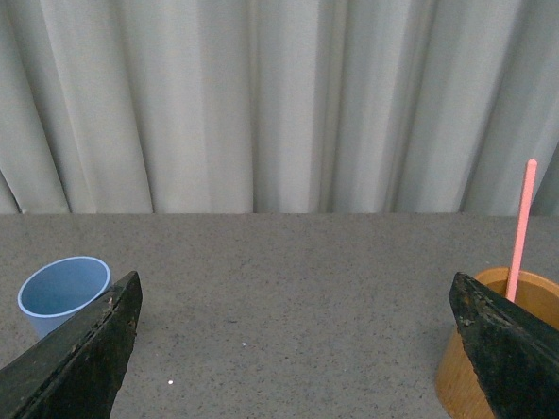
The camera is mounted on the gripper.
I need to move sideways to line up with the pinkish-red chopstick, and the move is 22.3 cm to the right.
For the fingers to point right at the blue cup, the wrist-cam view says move down.
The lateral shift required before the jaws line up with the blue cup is 20.0 cm to the left.
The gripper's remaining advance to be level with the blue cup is 20.0 cm.
